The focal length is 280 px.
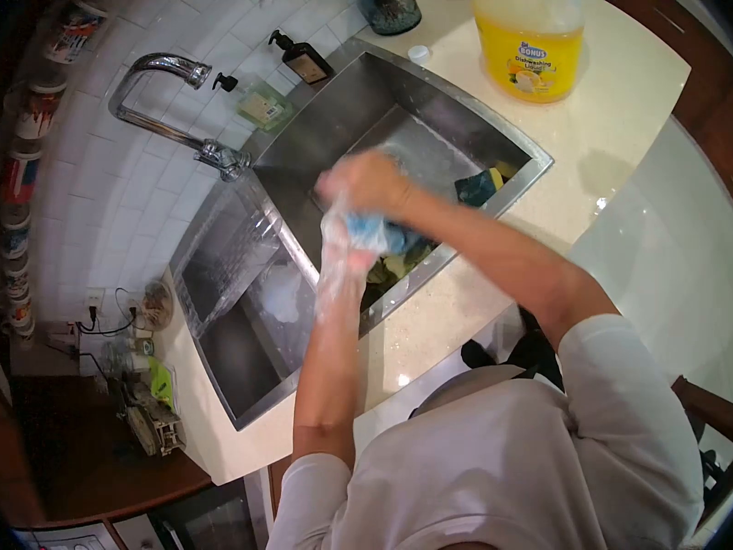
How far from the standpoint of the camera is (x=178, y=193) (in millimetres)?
563

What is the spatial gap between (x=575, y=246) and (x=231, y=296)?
62.2cm

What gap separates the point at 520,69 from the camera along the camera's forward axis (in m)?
0.254

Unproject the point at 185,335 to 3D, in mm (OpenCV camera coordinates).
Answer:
(-480, 160, 624)

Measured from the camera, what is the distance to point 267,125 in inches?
20.97

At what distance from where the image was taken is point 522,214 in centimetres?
32.9

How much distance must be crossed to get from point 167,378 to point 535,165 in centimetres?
101.6

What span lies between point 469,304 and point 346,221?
0.193 metres

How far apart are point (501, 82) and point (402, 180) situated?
0.796ft

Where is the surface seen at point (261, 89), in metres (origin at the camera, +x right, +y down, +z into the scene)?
(-0.206, -0.365, 0.440)

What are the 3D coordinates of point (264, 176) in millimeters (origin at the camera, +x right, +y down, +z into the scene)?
(-319, -311, 809)

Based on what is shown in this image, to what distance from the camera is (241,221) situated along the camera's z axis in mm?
632

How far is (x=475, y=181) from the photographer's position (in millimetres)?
492

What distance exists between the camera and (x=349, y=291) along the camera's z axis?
0.350 meters

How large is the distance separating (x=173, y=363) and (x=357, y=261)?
2.259 ft

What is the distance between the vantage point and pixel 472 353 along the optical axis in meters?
1.169

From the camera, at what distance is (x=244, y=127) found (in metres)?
0.549

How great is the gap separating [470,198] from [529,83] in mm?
262
